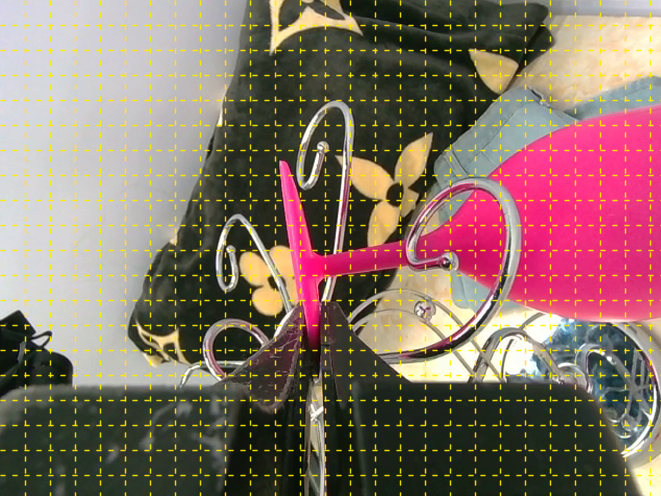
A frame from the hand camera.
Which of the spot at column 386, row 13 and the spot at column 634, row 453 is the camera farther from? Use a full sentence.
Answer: Given the spot at column 386, row 13 and the spot at column 634, row 453, the farther one from the lens is the spot at column 386, row 13.
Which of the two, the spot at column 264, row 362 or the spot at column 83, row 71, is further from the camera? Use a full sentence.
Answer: Measured from the camera, the farther of the spot at column 264, row 362 and the spot at column 83, row 71 is the spot at column 83, row 71.
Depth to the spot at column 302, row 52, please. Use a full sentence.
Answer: From where the picture was taken, the spot at column 302, row 52 is about 47.4 centimeters away.
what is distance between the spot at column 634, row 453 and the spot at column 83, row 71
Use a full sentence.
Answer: The Euclidean distance from the spot at column 634, row 453 to the spot at column 83, row 71 measures 73.1 centimeters.
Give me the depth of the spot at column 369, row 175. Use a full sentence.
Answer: From the viewpoint of this photo, the spot at column 369, row 175 is 50.7 centimeters away.
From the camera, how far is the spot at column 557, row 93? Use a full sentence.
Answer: The distance between the lens and the spot at column 557, row 93 is 46.9 centimeters.
